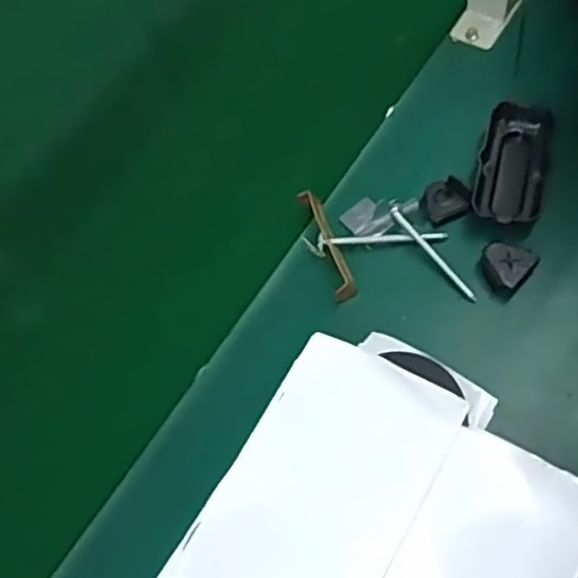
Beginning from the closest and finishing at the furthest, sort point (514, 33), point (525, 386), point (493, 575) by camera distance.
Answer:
point (493, 575) < point (525, 386) < point (514, 33)

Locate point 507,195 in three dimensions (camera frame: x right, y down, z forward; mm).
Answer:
(173, -73, 538)

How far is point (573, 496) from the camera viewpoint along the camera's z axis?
15.65 inches

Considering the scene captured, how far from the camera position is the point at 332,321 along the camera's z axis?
0.535m

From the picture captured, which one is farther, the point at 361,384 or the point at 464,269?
the point at 464,269

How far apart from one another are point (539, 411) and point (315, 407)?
0.163 meters

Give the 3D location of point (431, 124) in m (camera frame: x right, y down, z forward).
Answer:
(0.123, -0.139, 0.588)

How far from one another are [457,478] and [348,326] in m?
0.158

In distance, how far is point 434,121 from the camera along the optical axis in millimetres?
589

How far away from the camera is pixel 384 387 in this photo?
43.4 centimetres

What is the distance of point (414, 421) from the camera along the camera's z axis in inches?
16.77

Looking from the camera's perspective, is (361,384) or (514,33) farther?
(514,33)

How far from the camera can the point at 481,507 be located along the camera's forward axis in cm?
40.4

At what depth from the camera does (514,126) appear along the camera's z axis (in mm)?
561

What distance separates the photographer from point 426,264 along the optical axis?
536 millimetres

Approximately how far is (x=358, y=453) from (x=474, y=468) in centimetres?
7.2

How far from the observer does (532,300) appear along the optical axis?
0.510 meters

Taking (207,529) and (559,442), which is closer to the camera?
(207,529)

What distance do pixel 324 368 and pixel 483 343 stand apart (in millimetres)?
134

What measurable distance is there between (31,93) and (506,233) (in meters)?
0.647

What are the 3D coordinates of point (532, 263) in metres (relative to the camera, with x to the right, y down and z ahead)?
(0.181, -0.019, 0.502)

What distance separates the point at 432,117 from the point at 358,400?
0.281m

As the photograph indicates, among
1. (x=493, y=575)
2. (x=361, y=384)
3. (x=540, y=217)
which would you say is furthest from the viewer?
(x=540, y=217)
